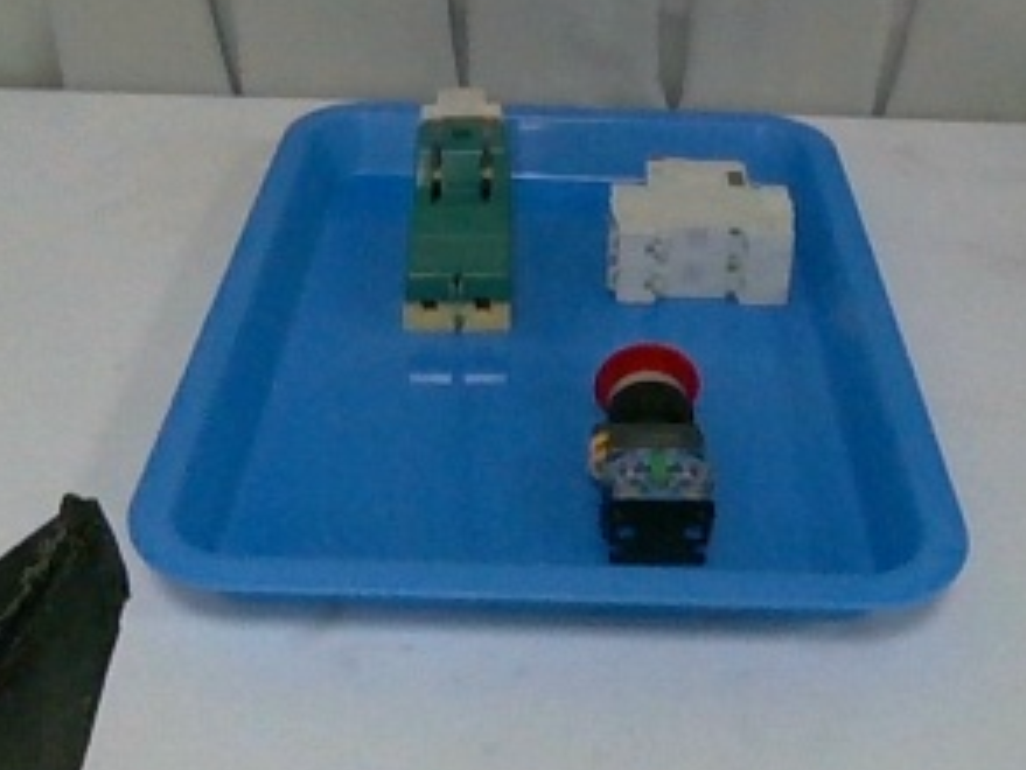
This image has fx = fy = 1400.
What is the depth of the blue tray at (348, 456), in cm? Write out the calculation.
Actual span ~ 26.1 cm
Edge pixels: (195, 349), (912, 368)
Span in pixels = sqrt((912 - 195)**2 + (368 - 349)**2) = 717 px
Depth = focal length * actual span / span in pixels = 1400 * 26.1 / 717 = 51.0 cm
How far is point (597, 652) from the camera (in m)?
0.43
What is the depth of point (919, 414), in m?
0.48
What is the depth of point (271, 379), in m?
0.55
